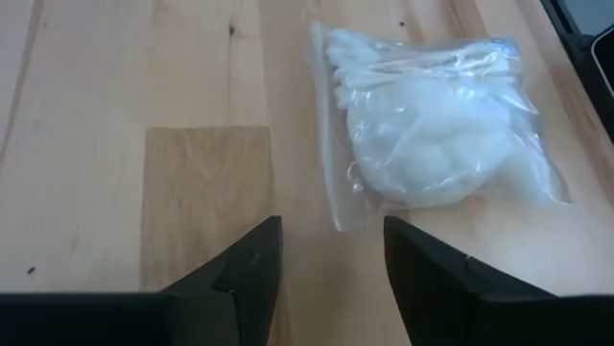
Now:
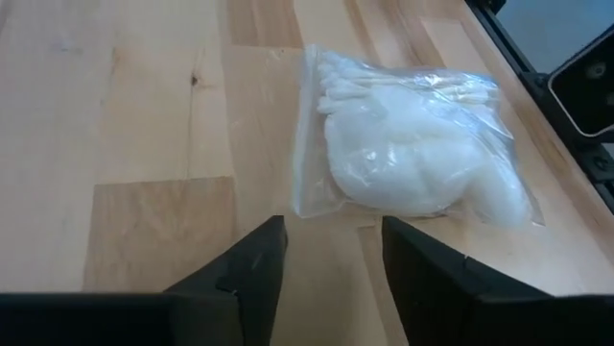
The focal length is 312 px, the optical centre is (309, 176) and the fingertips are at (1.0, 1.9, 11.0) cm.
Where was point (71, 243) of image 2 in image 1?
[129, 183]
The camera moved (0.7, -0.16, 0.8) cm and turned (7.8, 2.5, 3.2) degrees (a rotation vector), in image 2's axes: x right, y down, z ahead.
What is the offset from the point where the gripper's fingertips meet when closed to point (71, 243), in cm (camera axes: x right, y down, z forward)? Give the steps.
Same point in image 1: (129, 183)
Lens distortion: small
With the camera's turn undone = (129, 183) rotated by (-7.8, -2.5, -3.2) degrees = (109, 238)
Shift in x = 109 - 71 = 38 px
Pixels from centre = 109 - 309 = -200 px
Depth = (focal length * move right - pixels from centre * move ahead) / shift = (312 * 0.7 - (-200) * 0.8) / 38 = (218.4 - (-160)) / 38 = 378.4 / 38 = 10.0 cm
Right of the camera = (x - centre x) * depth / focal length = (71 - 309) * 10.0 / 312 = -7.6 cm
Down from the camera = (y - centre y) * depth / focal length = (243 - 176) * 10.0 / 312 = 2.1 cm
Offset = (right, down, depth) - fingertips = (-7.6, 2.1, 10.0) - (1.0, 1.9, 11.0) = (-8.6, 0.2, -1.0) cm
If I closed now, would that point be between the fingertips? no
